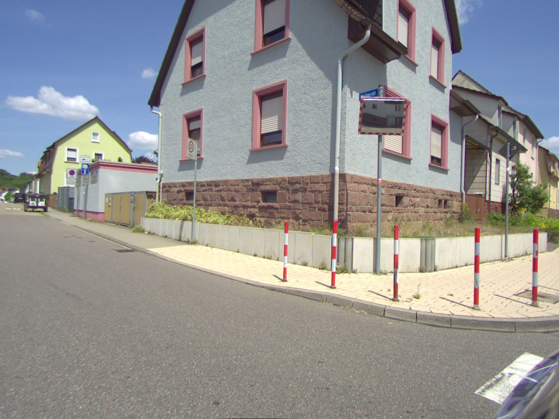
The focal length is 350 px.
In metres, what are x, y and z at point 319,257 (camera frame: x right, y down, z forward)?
(0.85, 0.99, 7.48)

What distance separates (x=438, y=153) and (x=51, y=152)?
42.0 m

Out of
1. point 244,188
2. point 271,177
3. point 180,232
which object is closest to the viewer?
point 271,177

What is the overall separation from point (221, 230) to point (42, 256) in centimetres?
441

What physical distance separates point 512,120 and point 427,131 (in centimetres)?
1446

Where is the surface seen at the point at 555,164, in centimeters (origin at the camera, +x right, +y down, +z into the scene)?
(2973, -465, 3954)

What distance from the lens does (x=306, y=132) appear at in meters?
8.95

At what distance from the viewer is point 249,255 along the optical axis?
8.79 metres

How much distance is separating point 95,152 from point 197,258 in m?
39.2

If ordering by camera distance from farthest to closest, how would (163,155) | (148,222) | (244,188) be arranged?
(163,155) > (148,222) > (244,188)

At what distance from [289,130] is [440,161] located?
23.2ft

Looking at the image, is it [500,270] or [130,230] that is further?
[130,230]

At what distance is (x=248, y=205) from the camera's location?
1035 cm

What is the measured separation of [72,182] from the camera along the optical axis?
22552mm

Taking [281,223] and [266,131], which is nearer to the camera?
[281,223]

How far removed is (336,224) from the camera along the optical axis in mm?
7773

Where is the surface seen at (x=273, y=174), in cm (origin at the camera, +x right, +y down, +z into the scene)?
(-18, -95, 976)

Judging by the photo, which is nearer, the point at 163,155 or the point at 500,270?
the point at 500,270

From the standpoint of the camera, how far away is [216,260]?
8.07 m

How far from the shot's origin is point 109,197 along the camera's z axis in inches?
700

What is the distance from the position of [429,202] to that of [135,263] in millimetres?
9379

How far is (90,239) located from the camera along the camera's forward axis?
11.3 m

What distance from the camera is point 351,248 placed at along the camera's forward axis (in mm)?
7098
